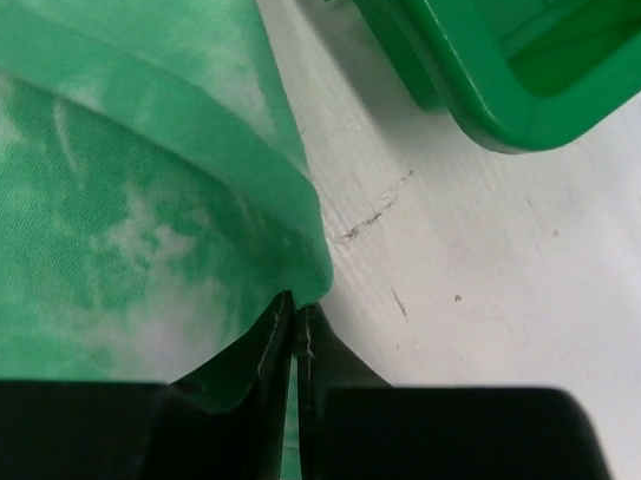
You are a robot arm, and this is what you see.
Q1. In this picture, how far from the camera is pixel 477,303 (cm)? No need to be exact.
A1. 17 cm

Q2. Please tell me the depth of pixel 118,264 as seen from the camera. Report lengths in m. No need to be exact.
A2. 0.14 m

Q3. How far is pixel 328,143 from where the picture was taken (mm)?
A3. 154 mm

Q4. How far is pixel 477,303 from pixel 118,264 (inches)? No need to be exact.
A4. 5 in

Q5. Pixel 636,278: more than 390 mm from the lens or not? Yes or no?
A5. No

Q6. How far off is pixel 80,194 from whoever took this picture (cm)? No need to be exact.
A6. 14 cm

